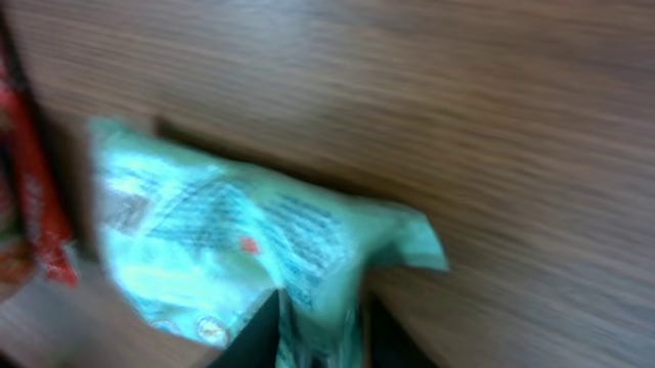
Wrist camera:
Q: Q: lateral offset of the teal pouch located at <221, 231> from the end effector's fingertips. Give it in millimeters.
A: Left by 32 millimeters
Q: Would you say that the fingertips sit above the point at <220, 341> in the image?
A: Yep
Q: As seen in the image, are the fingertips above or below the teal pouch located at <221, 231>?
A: Below
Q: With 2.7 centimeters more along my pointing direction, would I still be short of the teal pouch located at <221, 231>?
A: Nope
